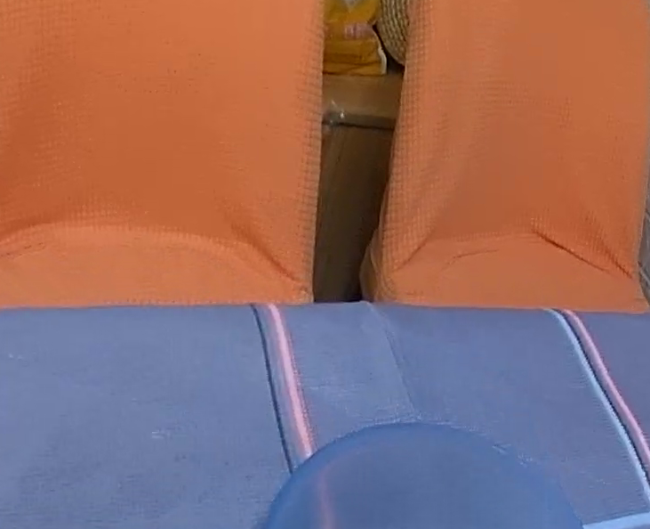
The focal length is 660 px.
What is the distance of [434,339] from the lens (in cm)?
28.4

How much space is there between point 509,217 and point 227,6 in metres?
0.425

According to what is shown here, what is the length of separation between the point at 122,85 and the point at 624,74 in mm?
598

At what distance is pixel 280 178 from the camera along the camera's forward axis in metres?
0.641

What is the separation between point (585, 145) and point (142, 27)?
0.533m

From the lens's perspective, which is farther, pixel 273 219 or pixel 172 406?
pixel 273 219

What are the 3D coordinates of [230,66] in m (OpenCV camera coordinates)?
(-0.083, -0.188, 0.599)

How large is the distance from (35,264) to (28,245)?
0.093 feet

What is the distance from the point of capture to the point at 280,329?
0.876ft

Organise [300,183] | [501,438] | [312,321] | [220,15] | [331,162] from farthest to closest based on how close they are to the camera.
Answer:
1. [331,162]
2. [300,183]
3. [220,15]
4. [312,321]
5. [501,438]

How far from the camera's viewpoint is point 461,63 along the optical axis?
693mm

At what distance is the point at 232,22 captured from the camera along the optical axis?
1.912ft

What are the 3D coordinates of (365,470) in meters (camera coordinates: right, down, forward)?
(0.012, 0.059, 0.185)

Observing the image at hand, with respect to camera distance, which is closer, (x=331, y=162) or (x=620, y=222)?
(x=620, y=222)

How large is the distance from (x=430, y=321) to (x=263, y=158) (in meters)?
0.378

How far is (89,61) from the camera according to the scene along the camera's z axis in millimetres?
571

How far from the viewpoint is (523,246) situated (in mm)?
838

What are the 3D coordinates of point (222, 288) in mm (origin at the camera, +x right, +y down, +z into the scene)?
(-101, 24, 654)

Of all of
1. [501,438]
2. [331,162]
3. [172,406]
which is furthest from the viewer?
[331,162]

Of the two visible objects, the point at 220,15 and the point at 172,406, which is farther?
the point at 220,15

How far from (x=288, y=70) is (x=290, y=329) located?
396 millimetres

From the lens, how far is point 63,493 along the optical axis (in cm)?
18.9

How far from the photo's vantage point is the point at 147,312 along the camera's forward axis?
0.258 metres
